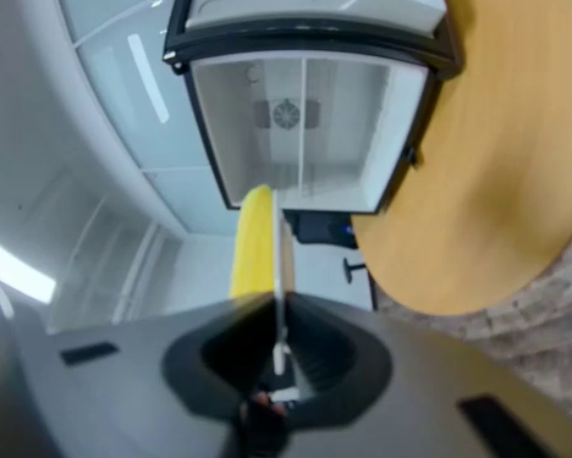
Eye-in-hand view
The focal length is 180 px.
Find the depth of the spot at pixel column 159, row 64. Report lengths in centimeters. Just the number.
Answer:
60.8
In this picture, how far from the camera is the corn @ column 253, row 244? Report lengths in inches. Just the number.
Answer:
5.8
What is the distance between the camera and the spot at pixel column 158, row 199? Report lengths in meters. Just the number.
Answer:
1.635
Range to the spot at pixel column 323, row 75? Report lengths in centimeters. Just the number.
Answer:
36.3
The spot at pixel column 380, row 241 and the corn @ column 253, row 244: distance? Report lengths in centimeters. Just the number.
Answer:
49.5
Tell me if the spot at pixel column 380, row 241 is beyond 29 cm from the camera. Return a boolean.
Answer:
True
